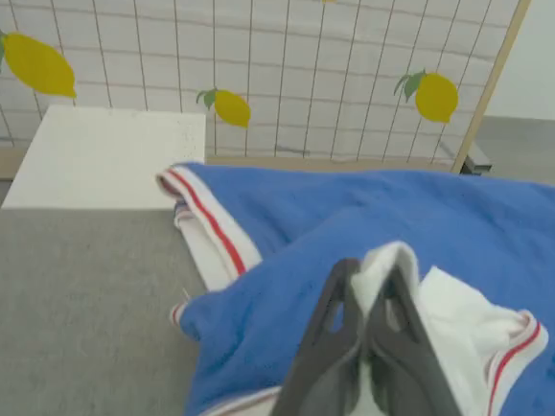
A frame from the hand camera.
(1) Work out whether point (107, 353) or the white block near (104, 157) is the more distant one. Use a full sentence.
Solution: For point (107, 353) versus the white block near (104, 157), the deeper object is the white block near (104, 157).
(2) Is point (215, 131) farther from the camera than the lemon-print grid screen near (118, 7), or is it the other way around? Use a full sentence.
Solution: Of the two, point (215, 131) and the lemon-print grid screen near (118, 7), the farther is point (215, 131).
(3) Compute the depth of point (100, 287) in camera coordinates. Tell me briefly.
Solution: Point (100, 287) is at a depth of 0.224 m.
